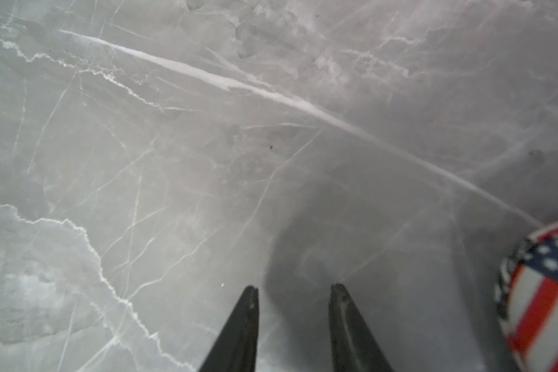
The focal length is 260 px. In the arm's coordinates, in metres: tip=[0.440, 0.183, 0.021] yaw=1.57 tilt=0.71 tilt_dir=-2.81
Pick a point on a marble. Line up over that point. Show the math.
Marble: at (201, 111)
Going straight down, the gripper lands at: (292, 294)
Offset right in the picture ≈ -0.045 m
Offset up in the picture ≈ 0.073 m
Picture right, in the arm's axes = (cos(yaw), sin(yaw)) = (cos(1.57), sin(1.57)) = (0.001, 1.000)
Picture up, in the arm's axes = (-sin(yaw), cos(yaw)) = (-1.000, 0.001)
Move = offset right × picture right + offset up × picture up = -0.045 × (0.001, 1.000) + 0.073 × (-1.000, 0.001) = (-0.073, -0.045) m
New position = tip + move = (0.440, 0.183) + (-0.073, -0.045) = (0.367, 0.138) m
Length of the move = √((-0.073)² + (-0.045)²) = 0.086 m
Lined up before the move (within 0.02 m)? 0.086 ≥ 0.02, so no
